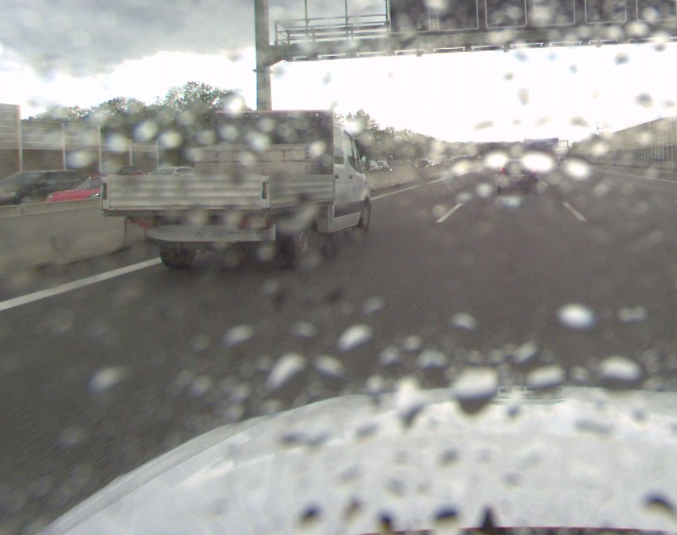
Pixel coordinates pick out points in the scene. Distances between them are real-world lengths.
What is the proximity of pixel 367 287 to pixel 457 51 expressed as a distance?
17.4 m

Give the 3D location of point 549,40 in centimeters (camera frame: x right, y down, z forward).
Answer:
(733, -780, 1989)

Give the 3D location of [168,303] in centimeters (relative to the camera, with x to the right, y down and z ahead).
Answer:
(-169, 32, 746)

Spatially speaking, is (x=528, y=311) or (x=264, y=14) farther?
(x=264, y=14)

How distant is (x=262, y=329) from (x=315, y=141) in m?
4.40

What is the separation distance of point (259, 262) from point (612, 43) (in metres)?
18.8

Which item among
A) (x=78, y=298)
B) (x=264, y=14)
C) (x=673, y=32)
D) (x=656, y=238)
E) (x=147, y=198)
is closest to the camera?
(x=147, y=198)

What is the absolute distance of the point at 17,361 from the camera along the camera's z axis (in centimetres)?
583

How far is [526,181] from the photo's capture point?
73.0 ft

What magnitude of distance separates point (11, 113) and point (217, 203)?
47.5m

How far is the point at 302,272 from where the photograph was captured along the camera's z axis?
8.88 meters

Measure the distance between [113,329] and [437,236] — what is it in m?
6.67

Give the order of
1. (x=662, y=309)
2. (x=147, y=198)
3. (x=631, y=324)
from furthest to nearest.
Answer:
(x=147, y=198)
(x=662, y=309)
(x=631, y=324)

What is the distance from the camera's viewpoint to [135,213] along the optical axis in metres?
6.35

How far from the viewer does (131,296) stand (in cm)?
797

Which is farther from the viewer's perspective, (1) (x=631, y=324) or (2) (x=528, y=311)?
(2) (x=528, y=311)

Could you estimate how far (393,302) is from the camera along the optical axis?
22.3 ft

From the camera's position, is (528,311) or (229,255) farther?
(229,255)

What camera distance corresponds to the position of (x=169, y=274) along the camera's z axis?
25.9ft

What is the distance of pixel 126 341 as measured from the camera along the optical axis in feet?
20.4

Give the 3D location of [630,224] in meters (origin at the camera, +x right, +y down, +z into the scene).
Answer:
(6.25, -0.78, 12.31)

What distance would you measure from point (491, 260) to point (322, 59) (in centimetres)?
1727

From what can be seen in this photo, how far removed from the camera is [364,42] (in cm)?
2177
